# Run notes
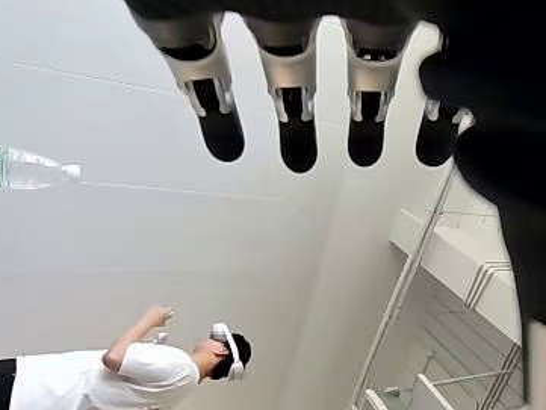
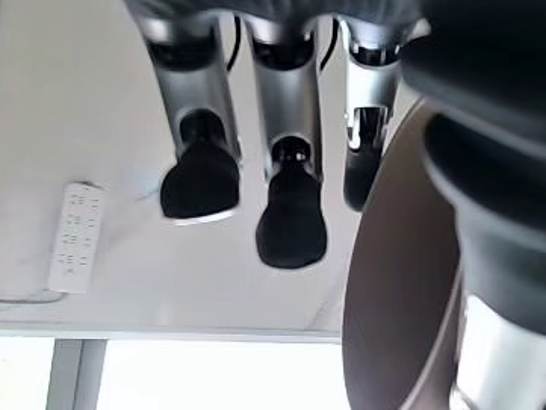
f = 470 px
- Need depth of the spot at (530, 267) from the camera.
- About 0.06m
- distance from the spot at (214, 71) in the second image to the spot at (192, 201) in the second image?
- About 0.03m
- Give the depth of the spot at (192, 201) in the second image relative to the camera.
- About 0.12m
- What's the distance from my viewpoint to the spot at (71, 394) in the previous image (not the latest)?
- About 1.75m
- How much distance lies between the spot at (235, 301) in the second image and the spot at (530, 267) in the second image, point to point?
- About 1.07m
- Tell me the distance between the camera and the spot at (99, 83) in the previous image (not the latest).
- About 2.15m
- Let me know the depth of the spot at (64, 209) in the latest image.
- About 0.96m
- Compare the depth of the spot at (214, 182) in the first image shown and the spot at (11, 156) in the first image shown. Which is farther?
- The spot at (214, 182) in the first image shown
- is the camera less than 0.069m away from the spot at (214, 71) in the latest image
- Nope
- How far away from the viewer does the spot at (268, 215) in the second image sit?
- About 0.13m
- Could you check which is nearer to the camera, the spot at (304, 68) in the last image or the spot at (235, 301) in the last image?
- The spot at (304, 68) in the last image
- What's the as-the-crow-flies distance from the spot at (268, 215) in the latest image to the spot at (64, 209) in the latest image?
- About 0.92m
